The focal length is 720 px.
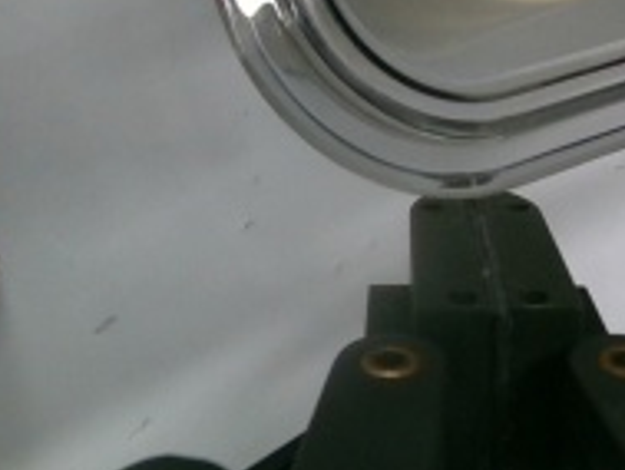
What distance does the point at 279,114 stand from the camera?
16.6cm

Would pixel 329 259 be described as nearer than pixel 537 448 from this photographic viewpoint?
No

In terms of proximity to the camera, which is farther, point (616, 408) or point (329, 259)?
point (329, 259)

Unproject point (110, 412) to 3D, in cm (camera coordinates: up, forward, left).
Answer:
(-3.6, 15.4, 4.0)

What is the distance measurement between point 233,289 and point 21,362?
0.142ft

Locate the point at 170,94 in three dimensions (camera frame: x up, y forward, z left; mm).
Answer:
(31, 159, 30)

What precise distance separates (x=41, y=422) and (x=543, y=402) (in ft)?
0.350

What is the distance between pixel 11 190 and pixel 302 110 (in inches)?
2.46

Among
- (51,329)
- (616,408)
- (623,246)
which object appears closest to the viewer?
(616,408)

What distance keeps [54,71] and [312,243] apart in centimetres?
6.5

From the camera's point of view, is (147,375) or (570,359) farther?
(147,375)

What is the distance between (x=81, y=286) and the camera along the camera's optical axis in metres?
0.153

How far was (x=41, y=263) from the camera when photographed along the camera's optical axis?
0.151 meters

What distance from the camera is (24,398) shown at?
149mm

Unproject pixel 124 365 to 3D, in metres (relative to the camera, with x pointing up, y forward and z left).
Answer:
(-0.027, 0.155, 0.038)

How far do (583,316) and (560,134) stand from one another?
0.117 metres

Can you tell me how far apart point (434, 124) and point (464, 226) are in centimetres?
7.3

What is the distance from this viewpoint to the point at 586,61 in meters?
0.187

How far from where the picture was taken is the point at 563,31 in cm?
18.4

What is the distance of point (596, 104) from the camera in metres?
0.189

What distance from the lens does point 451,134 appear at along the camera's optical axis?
0.570 feet

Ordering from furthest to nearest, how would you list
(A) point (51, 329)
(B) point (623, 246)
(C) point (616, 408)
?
(B) point (623, 246), (A) point (51, 329), (C) point (616, 408)

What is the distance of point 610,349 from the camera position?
0.073m
